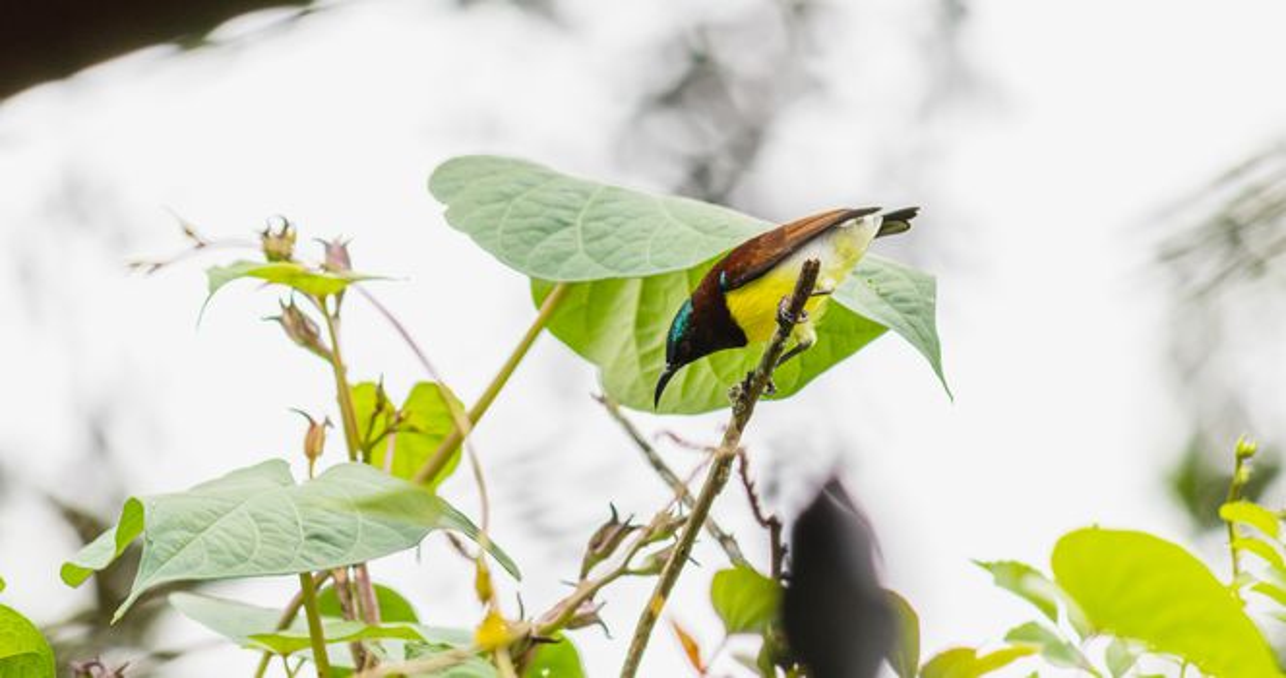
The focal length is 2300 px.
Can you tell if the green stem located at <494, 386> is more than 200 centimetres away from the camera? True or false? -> false
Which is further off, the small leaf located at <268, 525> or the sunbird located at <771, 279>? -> the sunbird
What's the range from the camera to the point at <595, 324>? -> approximately 84 centimetres
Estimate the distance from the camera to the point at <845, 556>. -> approximately 50 centimetres
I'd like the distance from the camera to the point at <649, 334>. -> approximately 83 centimetres
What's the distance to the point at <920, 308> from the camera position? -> approximately 68 centimetres
